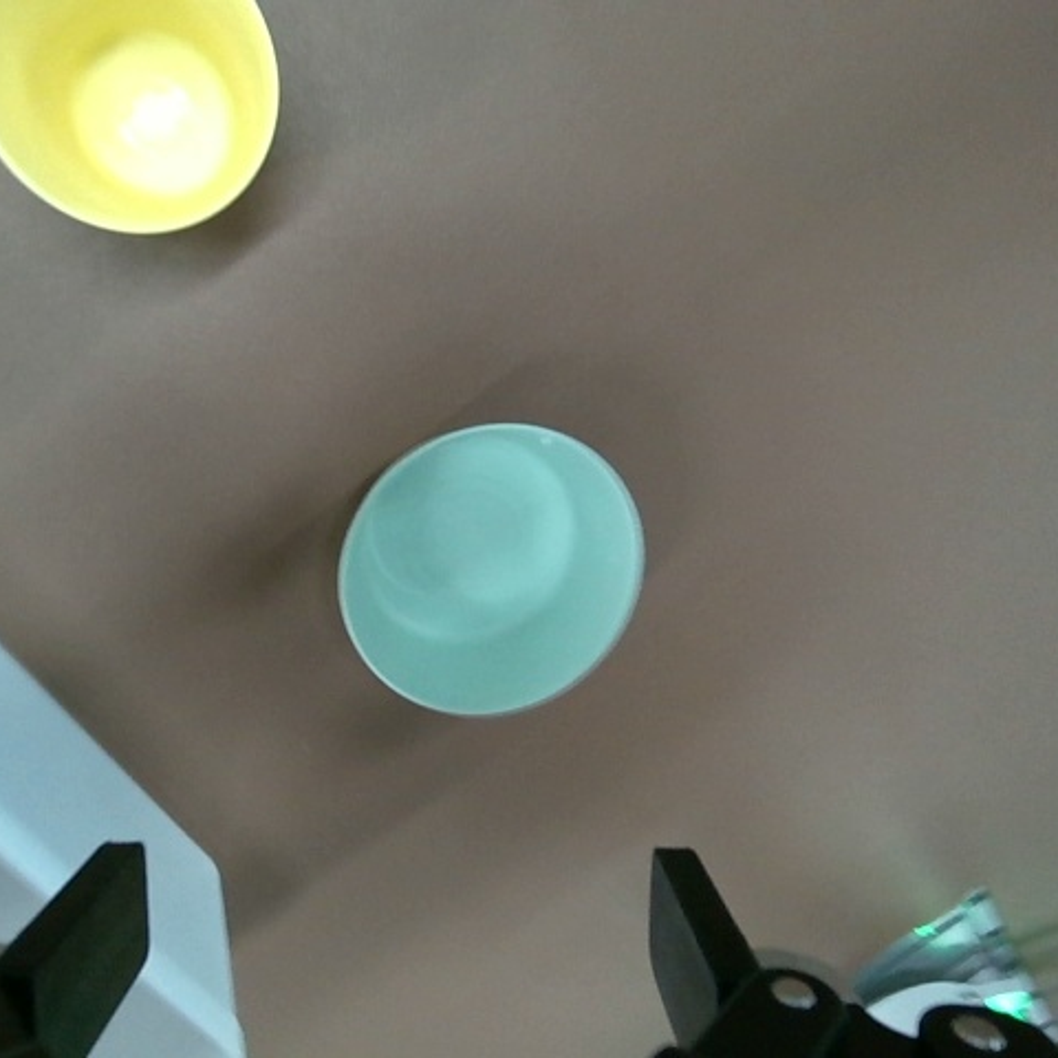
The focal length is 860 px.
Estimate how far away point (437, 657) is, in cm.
36.5
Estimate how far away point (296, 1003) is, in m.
0.43
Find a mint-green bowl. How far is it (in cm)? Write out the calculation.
Pixel: (490, 571)
Opposite edges: (340, 569), (642, 569)
Span in the image = 642 - 340 = 302 px
Physical span ≈ 12.3 cm
Distance = focal length · physical span / span in the image = 860 · 12.3 / 302 = 35.0 cm
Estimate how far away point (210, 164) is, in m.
0.29
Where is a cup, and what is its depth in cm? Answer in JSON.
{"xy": [133, 111], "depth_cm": 28.1}
